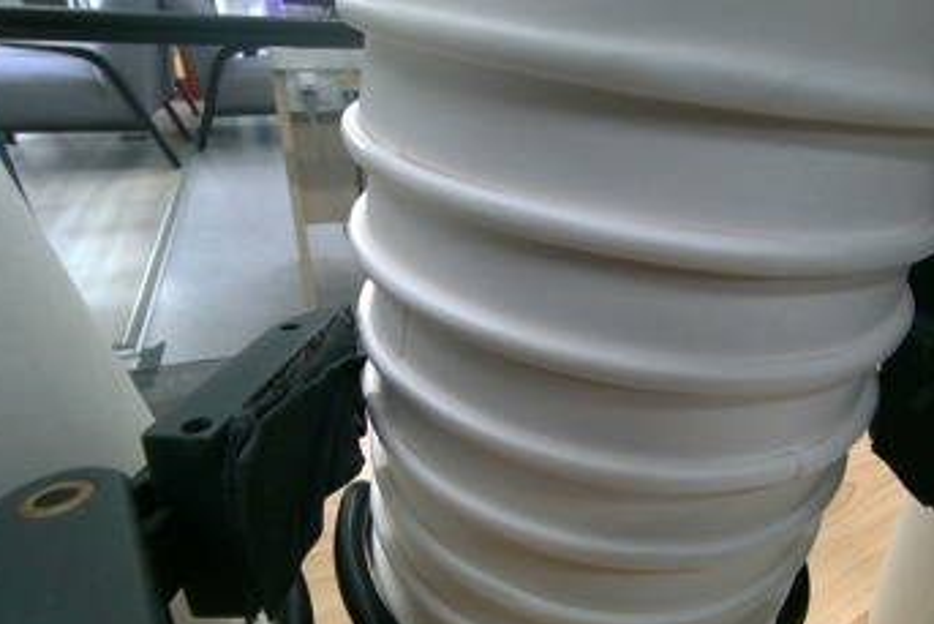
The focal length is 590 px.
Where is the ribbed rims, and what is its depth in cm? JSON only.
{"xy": [635, 410], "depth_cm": 5.7}
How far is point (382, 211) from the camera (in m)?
0.06
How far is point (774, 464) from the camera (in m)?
0.06
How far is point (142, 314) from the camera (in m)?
1.63
